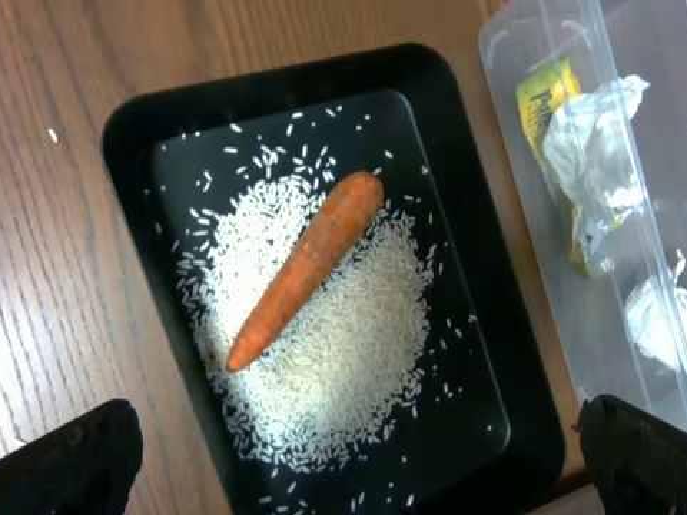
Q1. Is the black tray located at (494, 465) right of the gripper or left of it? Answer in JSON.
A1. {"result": "right"}

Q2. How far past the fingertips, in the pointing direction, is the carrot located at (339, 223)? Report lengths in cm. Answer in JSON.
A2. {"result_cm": 16.0}

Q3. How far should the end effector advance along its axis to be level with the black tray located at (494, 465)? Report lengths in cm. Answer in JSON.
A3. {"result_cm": 14.0}

